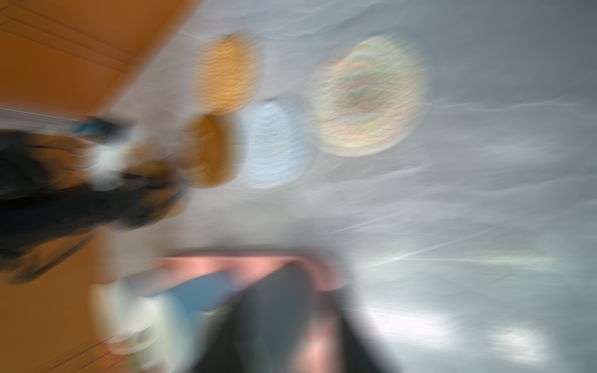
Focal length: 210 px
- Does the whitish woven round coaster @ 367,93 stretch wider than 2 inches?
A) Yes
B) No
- A
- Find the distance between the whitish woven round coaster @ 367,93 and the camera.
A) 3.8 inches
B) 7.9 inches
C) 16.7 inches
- B
